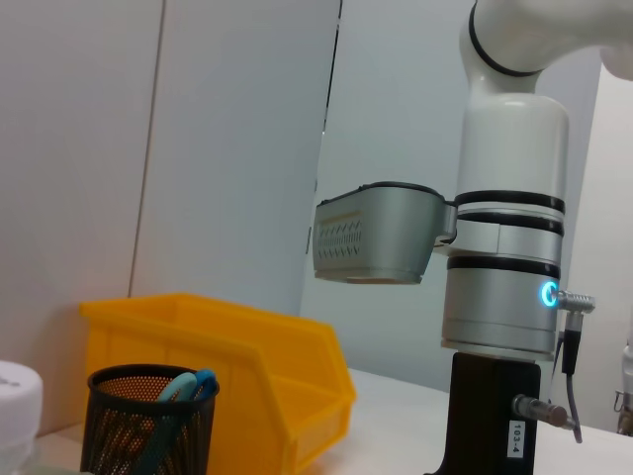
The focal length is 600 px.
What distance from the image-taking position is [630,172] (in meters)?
2.431

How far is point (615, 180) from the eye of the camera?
245.3cm

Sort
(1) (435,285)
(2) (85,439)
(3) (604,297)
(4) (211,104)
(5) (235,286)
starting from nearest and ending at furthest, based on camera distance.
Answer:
(2) (85,439), (4) (211,104), (5) (235,286), (1) (435,285), (3) (604,297)

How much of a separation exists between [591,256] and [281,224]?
6.554ft

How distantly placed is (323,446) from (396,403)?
276mm

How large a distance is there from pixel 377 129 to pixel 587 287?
1.890m

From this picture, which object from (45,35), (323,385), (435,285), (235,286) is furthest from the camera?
(435,285)

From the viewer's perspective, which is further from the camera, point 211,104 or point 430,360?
point 430,360

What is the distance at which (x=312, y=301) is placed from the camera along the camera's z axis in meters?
0.971

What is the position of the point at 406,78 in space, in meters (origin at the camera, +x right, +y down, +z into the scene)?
(0.148, -0.248, 0.929)

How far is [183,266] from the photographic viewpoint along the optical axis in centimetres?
68.5

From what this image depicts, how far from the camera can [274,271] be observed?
886 mm

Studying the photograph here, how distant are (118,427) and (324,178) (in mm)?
656

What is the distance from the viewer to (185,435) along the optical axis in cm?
36.7

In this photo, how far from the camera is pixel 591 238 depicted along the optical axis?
2484mm

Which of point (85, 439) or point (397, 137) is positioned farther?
point (397, 137)

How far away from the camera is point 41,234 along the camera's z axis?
0.504m

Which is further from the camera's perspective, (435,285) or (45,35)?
(435,285)

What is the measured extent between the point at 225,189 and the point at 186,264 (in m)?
0.108

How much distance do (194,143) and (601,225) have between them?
2229 millimetres

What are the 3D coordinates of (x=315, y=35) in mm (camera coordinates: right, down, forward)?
(8, -300, 887)

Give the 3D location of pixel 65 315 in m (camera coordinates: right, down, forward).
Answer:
(-0.217, 0.067, 0.542)

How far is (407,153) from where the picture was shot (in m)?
0.930
